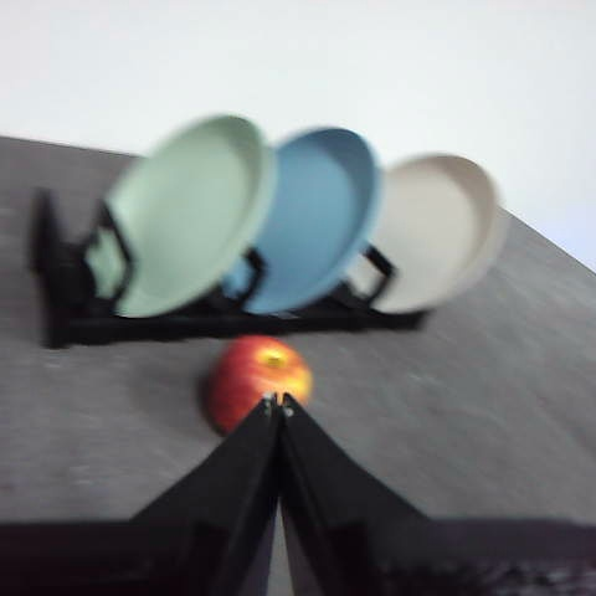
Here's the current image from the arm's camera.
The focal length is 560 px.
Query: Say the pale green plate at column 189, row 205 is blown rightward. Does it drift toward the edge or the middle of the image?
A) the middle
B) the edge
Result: A
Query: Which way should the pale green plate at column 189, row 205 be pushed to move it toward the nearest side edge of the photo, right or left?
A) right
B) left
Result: B
